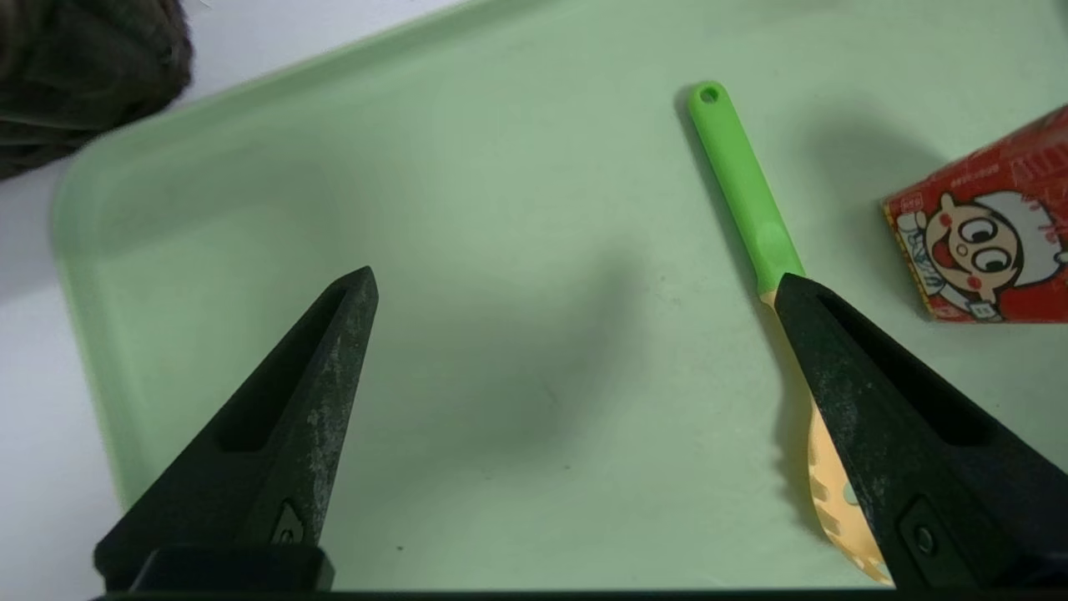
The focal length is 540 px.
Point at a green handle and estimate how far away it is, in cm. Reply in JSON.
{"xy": [765, 236], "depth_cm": 18.0}
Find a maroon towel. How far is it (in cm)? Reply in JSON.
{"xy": [94, 53], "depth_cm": 16.7}
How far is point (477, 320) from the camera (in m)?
0.20
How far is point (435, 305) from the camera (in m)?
0.20
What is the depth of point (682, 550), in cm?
18.9
